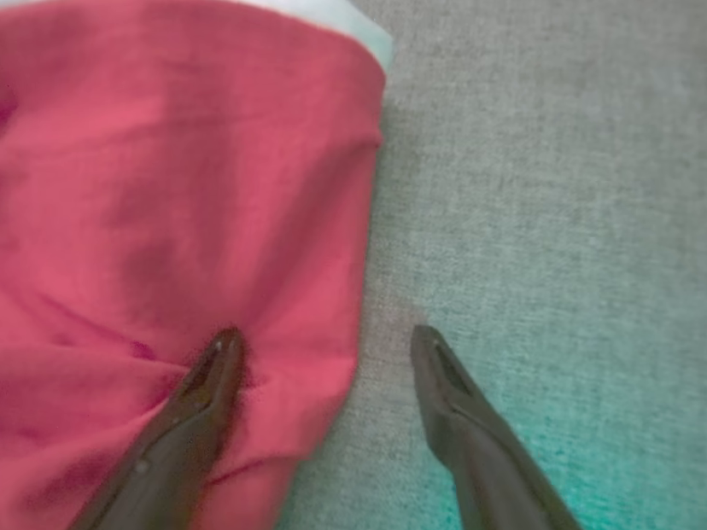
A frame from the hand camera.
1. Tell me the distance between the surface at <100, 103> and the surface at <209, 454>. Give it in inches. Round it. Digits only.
3
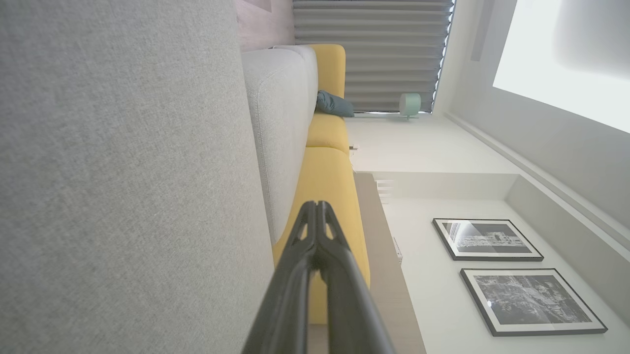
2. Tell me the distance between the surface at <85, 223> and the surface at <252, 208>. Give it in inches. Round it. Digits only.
10
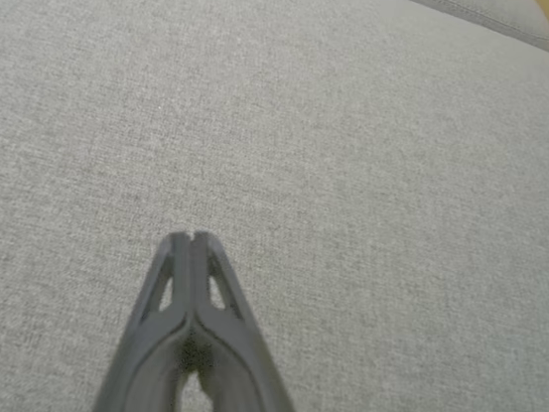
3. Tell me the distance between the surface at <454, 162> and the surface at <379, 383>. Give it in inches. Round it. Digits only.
5
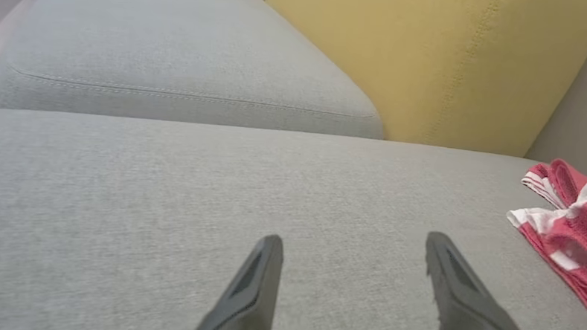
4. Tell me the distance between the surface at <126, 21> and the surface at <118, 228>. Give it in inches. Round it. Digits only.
19
